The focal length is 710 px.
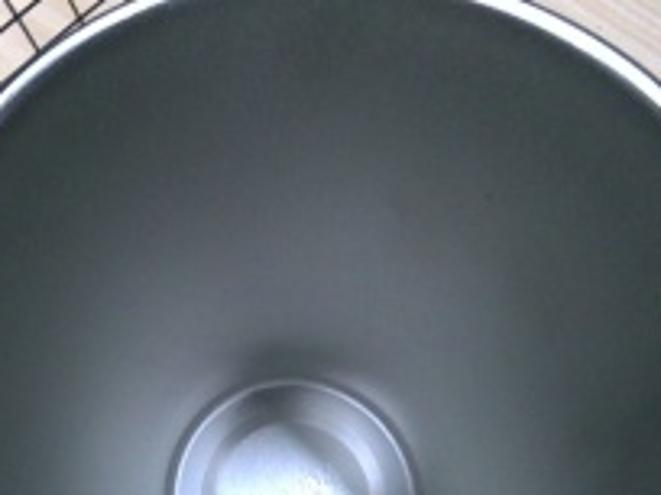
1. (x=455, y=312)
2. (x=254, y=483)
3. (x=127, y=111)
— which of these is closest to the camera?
(x=127, y=111)

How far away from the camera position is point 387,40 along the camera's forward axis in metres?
0.08

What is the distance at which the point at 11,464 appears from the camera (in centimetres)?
7.5

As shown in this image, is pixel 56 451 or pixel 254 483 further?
pixel 254 483

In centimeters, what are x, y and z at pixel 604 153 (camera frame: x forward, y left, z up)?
(8.3, -3.0, 1.0)

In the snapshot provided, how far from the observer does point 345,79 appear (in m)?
0.09

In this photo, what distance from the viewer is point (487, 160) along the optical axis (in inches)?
3.61

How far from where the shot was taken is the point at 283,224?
4.04 inches

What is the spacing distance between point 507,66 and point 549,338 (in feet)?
0.12

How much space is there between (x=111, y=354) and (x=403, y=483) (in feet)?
0.20

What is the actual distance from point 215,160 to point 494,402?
0.05 meters

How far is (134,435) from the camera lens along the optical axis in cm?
10.8

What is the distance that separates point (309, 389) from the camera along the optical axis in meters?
0.14

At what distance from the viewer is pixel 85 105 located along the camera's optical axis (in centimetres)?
7.9

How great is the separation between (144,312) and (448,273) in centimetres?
4.4

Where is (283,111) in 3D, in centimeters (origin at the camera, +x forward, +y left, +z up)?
(9.1, 0.6, 1.7)

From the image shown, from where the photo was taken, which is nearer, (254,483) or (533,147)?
(533,147)

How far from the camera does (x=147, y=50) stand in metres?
0.08

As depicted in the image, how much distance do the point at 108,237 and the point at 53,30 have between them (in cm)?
16.0

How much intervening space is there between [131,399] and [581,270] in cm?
6.6

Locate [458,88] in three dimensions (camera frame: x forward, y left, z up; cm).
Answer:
(8.7, -1.5, 1.9)

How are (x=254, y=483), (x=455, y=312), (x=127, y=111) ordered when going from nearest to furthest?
1. (x=127, y=111)
2. (x=455, y=312)
3. (x=254, y=483)
